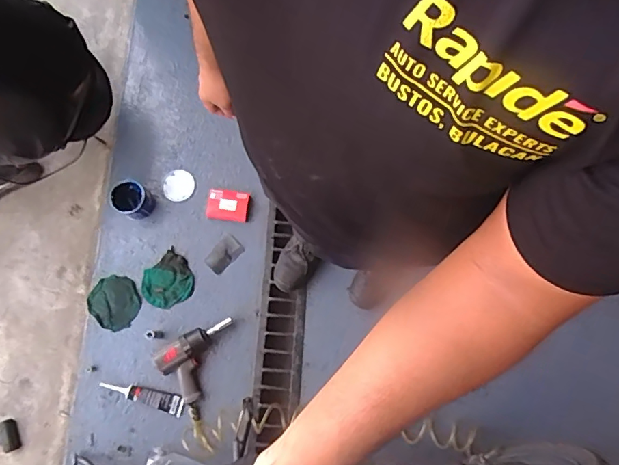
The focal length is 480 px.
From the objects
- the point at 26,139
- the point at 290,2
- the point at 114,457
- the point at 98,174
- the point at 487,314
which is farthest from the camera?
the point at 98,174

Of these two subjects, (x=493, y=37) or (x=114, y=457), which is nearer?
(x=493, y=37)

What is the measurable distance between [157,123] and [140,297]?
55.9 centimetres

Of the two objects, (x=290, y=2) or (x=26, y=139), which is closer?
(x=290, y=2)

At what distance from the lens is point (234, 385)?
4.426 feet

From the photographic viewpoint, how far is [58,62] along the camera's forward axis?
1256 mm

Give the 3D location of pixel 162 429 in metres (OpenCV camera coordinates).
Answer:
(-0.417, 0.557, 1.355)

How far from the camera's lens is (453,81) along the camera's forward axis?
20.4 cm

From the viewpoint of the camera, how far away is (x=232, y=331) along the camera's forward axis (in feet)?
4.633

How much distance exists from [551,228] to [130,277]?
137.3 centimetres

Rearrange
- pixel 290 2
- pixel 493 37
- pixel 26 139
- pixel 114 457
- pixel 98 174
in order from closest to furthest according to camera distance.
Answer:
pixel 493 37 < pixel 290 2 < pixel 26 139 < pixel 114 457 < pixel 98 174

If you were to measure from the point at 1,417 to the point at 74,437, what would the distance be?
8.97 inches

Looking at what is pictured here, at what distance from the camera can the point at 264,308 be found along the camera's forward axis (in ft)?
4.655

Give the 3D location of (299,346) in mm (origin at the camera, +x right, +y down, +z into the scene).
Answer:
(-29, 335, 1408)

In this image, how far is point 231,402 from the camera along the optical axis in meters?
1.330

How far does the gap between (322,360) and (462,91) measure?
4.167 ft

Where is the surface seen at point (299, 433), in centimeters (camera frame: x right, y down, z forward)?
(-0.8, 16.8, 39.9)

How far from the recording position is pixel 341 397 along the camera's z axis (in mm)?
386

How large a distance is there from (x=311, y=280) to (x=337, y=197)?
1.058 meters

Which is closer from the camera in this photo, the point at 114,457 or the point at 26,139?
the point at 26,139

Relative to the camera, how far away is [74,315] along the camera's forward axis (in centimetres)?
147.9

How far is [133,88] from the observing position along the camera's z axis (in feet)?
5.155

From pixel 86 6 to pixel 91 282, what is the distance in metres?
0.937
